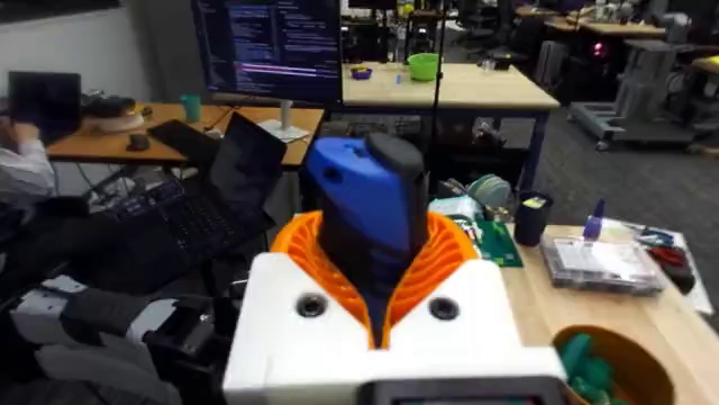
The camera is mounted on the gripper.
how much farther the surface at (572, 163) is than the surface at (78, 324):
9.8 feet
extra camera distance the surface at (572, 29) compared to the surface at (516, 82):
6.6 feet
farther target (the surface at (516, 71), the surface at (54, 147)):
the surface at (516, 71)
